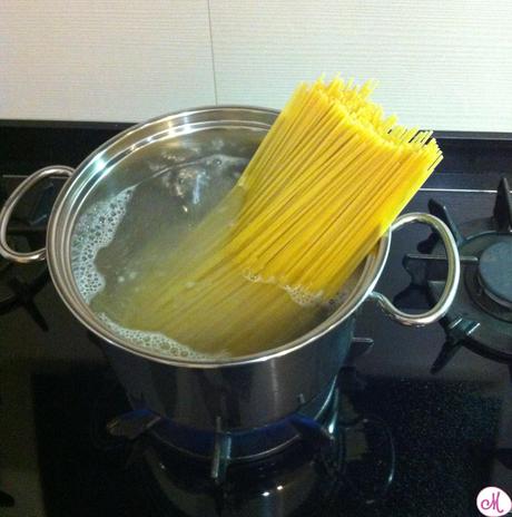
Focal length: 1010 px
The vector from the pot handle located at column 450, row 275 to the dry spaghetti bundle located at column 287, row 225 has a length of 4.5 in.
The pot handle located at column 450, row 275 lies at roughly 26.3 in from the camera.
